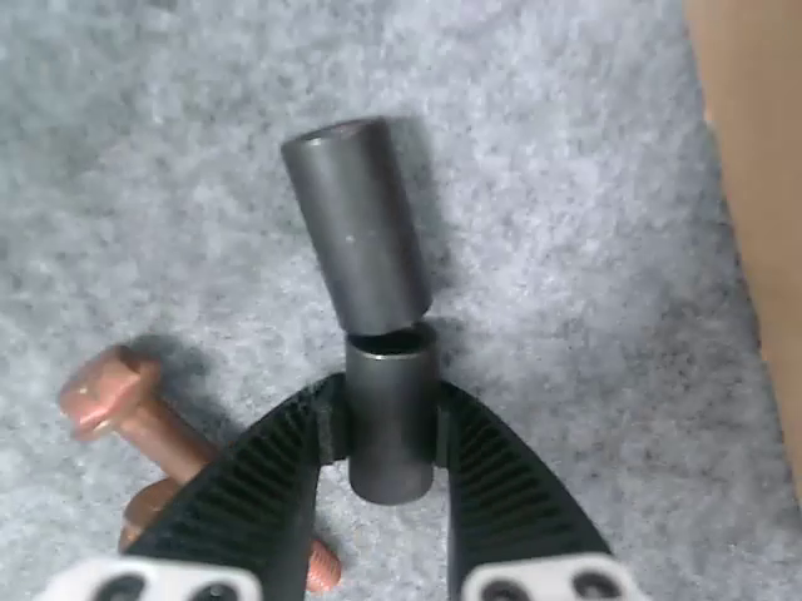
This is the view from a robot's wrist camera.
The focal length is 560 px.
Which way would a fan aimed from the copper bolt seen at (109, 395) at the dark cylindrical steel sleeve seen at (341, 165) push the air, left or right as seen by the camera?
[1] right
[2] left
[1] right
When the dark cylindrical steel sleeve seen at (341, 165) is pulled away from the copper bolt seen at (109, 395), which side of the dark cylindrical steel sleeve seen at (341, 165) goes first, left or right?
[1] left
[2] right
[2] right
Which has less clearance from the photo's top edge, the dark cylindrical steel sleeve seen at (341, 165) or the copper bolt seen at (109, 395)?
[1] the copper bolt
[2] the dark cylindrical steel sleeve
[2] the dark cylindrical steel sleeve
